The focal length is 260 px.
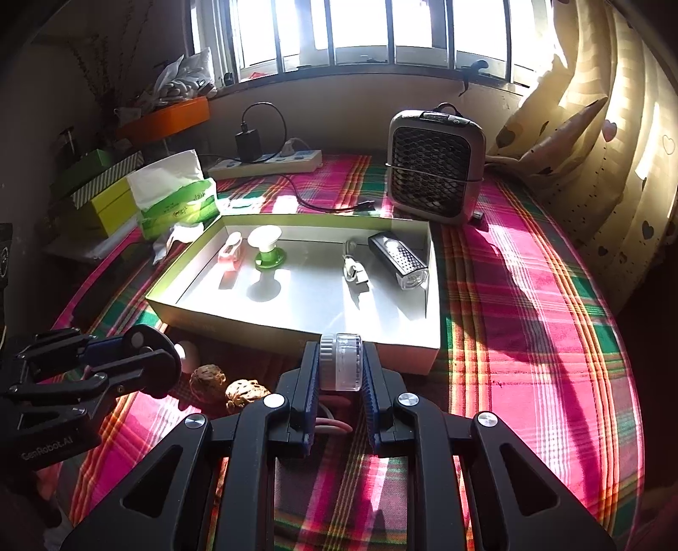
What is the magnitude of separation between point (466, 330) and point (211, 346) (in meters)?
0.211

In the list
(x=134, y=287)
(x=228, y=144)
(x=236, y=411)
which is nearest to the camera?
(x=236, y=411)

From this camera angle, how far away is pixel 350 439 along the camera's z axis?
0.141 meters

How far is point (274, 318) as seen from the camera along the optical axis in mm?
214

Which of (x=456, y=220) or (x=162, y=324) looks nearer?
(x=162, y=324)

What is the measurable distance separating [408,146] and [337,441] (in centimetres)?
29.3

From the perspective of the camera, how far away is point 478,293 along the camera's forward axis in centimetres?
21.7

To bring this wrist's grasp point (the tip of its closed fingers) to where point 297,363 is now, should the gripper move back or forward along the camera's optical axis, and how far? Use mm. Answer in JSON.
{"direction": "forward", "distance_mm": 56}

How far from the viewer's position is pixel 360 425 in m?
0.148

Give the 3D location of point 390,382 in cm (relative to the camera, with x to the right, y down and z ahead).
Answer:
(2.0, 3.6, 9.0)

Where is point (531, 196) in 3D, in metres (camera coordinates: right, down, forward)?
(0.375, -0.170, 0.379)

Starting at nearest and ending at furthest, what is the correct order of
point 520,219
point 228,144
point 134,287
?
1. point 134,287
2. point 520,219
3. point 228,144

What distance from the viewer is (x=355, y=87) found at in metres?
0.476

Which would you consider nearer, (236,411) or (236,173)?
(236,411)

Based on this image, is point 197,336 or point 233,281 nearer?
point 197,336

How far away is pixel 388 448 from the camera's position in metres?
0.066

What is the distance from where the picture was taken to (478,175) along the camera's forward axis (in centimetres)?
23.8

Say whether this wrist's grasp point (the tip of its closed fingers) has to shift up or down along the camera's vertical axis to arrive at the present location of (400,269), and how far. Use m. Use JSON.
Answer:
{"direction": "up", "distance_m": 0.049}

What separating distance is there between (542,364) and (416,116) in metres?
0.276

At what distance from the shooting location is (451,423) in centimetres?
7.0

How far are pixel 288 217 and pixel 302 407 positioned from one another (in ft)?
0.759

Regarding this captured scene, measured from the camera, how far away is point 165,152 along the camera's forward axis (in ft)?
1.643

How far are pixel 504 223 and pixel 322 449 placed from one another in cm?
35.2

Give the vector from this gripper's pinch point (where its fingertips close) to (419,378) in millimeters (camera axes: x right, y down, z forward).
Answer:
(57, 29, 38)

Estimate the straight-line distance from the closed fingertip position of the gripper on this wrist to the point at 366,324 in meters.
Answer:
0.077

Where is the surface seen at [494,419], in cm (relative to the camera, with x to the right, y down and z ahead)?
(5.0, 4.3, 6.4)

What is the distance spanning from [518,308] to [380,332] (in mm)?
136
